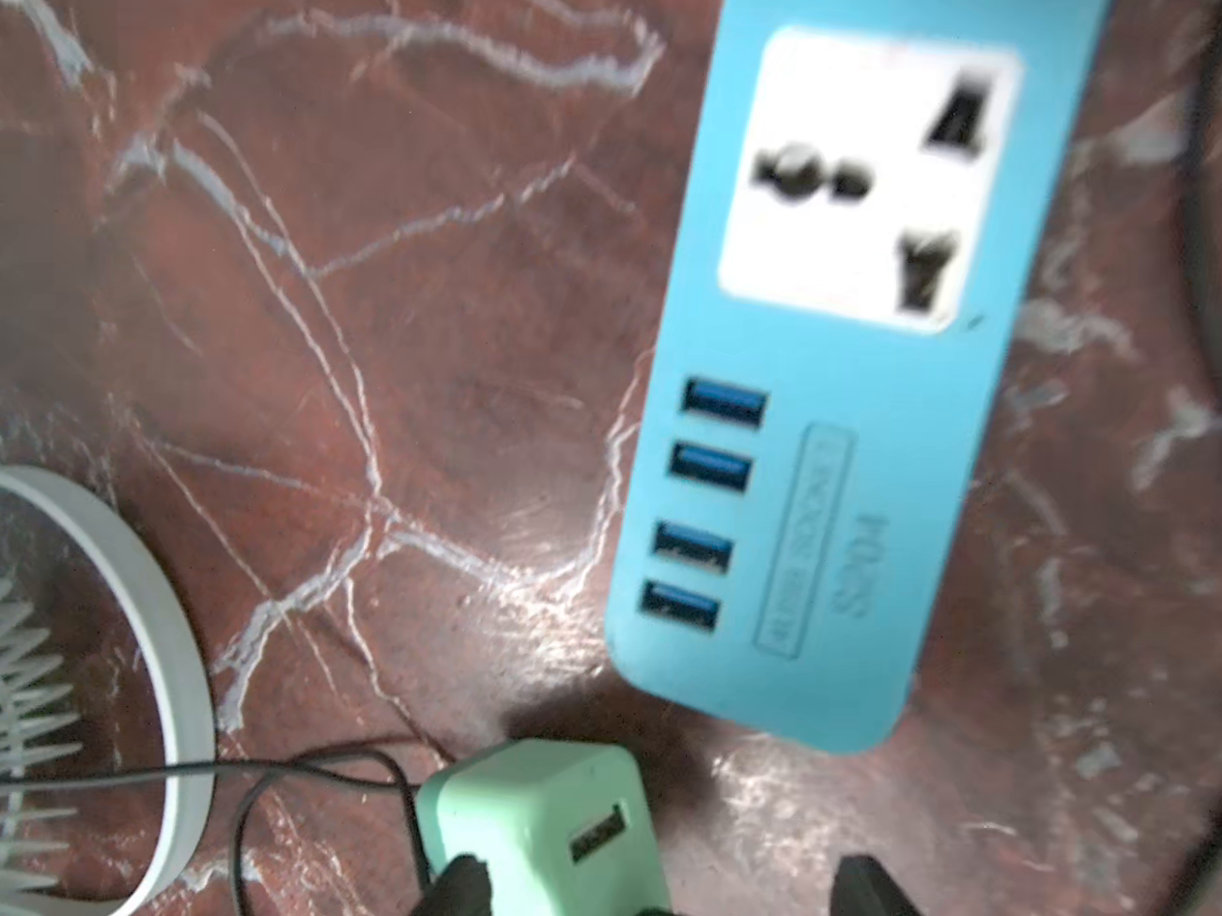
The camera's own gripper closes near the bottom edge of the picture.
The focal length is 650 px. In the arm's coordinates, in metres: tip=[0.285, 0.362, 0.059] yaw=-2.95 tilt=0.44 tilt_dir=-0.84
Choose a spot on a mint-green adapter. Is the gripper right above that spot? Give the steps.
Mint-green adapter: at (519, 831)
Going straight down, the gripper lands at: (714, 752)
Gap right in the picture ≈ -0.025 m
Gap up in the picture ≈ 0.003 m
Picture right, in the arm's axes = (cos(yaw), sin(yaw)) = (cos(-2.95), sin(-2.95)) = (-0.982, -0.190)
Picture up, in the arm's axes = (-sin(yaw), cos(yaw)) = (0.190, -0.982)
Move = gap right · picture right + gap up · picture up = -0.025 · (-0.982, -0.190) + 0.003 · (0.190, -0.982) = (0.025, 0.002) m
Goal = tip + move = (0.285, 0.362) + (0.025, 0.002) = (0.310, 0.364) m
Length of the move = √(0.025² + 0.002²) = 0.025 m
Lined up (within 0.02 m)? 0.025 ≥ 0.02, so no
